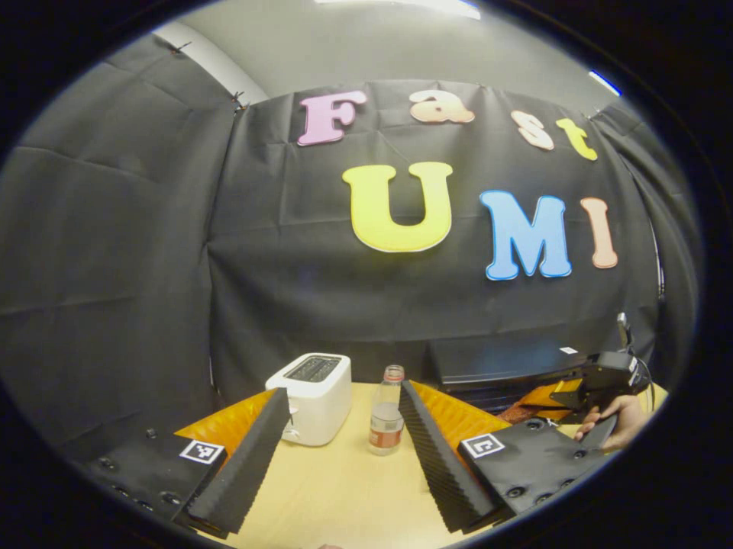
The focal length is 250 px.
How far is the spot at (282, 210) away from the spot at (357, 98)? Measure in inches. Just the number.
25.8
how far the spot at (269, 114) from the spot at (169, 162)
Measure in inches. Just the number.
21.0
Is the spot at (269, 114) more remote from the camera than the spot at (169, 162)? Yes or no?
yes
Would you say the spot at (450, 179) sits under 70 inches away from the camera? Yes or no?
yes
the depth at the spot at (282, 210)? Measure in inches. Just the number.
29.9
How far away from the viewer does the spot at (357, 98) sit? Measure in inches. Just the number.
30.7
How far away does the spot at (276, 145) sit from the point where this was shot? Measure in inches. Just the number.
30.8
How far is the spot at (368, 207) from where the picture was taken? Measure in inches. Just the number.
28.8
